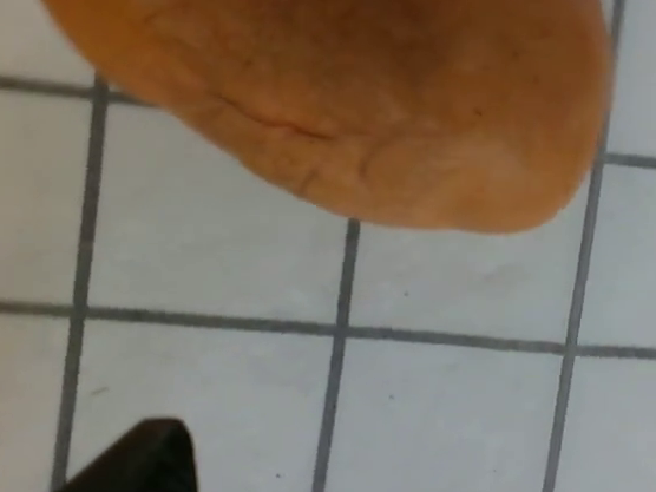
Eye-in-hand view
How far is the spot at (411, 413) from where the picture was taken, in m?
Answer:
Depth: 0.210 m.
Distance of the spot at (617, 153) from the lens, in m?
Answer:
About 0.208 m from the camera.
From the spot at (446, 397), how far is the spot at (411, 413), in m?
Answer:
About 0.008 m apart.
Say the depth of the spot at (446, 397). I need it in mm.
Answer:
Roughly 211 mm.
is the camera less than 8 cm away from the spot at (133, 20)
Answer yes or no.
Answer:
no
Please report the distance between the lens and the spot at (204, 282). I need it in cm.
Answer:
Roughly 19.9 cm from the viewpoint.
